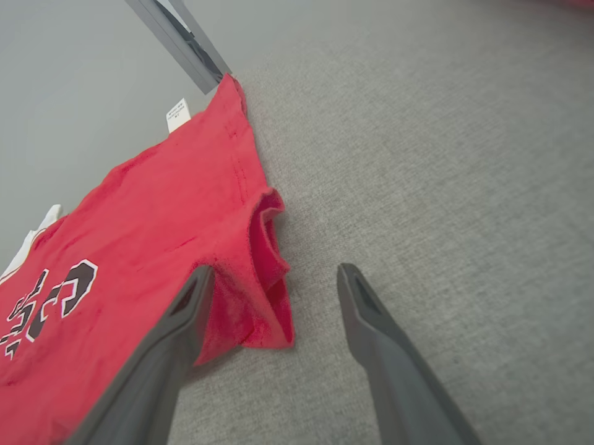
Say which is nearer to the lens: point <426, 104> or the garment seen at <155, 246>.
Point <426, 104>
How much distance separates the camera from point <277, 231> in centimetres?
About 14.5 cm
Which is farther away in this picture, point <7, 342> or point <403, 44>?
Point <7, 342>
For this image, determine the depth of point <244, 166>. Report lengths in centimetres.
About 18.4 cm
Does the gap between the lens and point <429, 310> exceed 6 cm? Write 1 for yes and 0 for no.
1
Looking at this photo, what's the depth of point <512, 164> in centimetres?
About 10.3 cm
